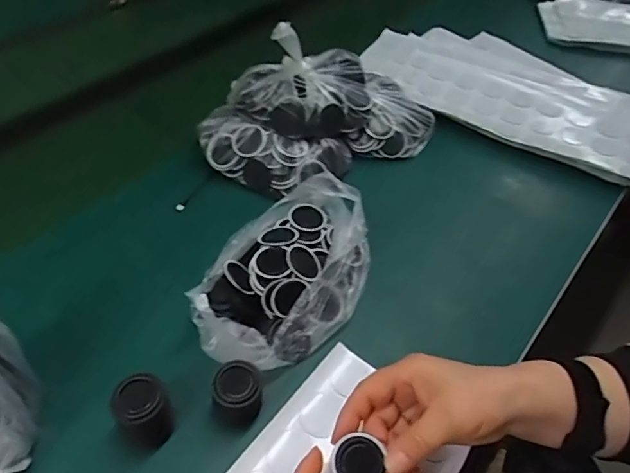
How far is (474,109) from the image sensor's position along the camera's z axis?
27.00 inches

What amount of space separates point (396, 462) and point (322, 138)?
1.207ft

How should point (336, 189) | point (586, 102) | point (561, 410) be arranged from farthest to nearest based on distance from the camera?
point (586, 102) → point (336, 189) → point (561, 410)

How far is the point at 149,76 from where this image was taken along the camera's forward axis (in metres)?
0.866

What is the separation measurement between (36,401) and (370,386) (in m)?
0.256

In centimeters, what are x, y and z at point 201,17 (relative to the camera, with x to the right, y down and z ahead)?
(-22.2, -42.7, 98.5)

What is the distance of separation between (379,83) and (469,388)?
16.88 inches

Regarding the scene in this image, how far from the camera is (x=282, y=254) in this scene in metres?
0.475

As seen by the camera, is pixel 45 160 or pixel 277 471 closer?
pixel 277 471

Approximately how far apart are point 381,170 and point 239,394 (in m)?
0.351

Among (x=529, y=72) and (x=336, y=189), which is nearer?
(x=336, y=189)

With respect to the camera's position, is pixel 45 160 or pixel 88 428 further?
pixel 45 160

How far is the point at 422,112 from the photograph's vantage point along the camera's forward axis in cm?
65.0

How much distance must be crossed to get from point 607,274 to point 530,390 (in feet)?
3.559

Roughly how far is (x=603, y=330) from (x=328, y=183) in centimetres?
125.2

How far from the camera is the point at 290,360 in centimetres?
44.7

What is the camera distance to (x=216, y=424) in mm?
423

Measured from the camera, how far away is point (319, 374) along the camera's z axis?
0.442m

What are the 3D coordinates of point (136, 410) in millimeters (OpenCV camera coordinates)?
(-129, 126, 366)

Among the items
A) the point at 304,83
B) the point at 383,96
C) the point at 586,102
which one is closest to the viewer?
the point at 304,83

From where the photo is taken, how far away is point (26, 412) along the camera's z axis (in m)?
0.365

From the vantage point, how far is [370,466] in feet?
1.106

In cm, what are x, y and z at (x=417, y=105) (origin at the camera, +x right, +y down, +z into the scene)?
(13.3, -17.1, 65.9)
